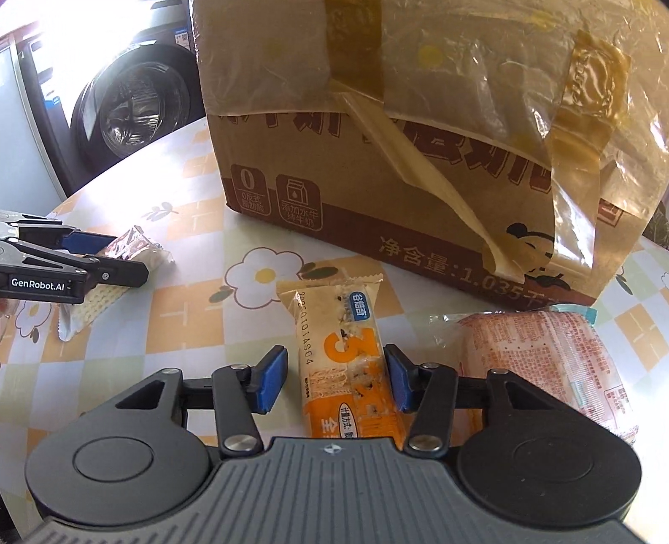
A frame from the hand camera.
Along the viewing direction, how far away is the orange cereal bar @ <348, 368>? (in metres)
0.132 m.
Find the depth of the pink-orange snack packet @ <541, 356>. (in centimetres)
11.8 cm.
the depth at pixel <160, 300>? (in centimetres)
19.6 cm.
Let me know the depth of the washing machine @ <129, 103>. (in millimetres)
916 mm.
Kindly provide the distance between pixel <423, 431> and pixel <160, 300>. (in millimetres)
198 mm.
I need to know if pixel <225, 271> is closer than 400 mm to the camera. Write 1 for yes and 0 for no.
1
